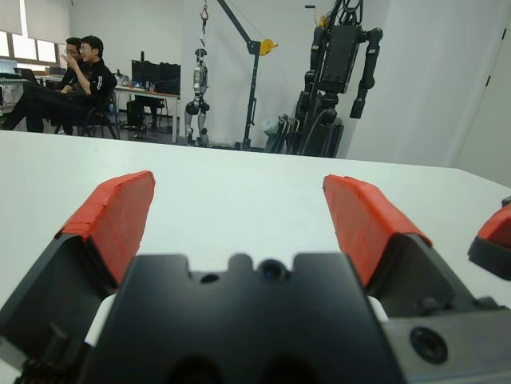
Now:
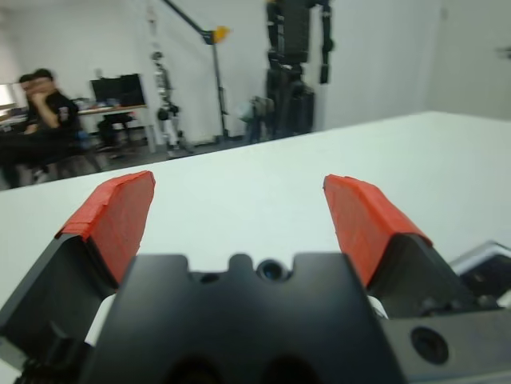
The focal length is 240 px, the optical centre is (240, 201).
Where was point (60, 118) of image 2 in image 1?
[94, 87]
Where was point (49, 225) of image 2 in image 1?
[53, 172]
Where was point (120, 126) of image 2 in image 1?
[149, 110]
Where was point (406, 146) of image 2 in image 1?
[422, 190]
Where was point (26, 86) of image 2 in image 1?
[70, 49]
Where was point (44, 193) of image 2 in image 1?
[58, 145]
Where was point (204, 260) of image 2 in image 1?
[193, 240]
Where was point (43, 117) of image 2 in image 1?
[79, 81]
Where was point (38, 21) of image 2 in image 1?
out of view
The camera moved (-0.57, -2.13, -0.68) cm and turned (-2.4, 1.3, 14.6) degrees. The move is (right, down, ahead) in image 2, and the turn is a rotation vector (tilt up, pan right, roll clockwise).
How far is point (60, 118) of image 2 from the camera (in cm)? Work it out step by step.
Match in image 1: (94, 87)
Lens distortion: small
Without the rotation = (94, 87) rotated by (2.4, -1.3, -14.6) degrees = (57, 116)
Shift in x = 57 - 60 = -3 px, too small to triangulate
Estimated depth ≈ 219.4 cm
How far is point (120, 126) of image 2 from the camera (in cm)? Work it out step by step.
Match in image 1: (149, 110)
Lens distortion: small
Without the rotation = (149, 110) rotated by (2.4, -1.3, -14.6) degrees = (119, 125)
Shift in x = 119 - 120 = -1 px, too small to triangulate
Estimated depth ≈ 391.1 cm
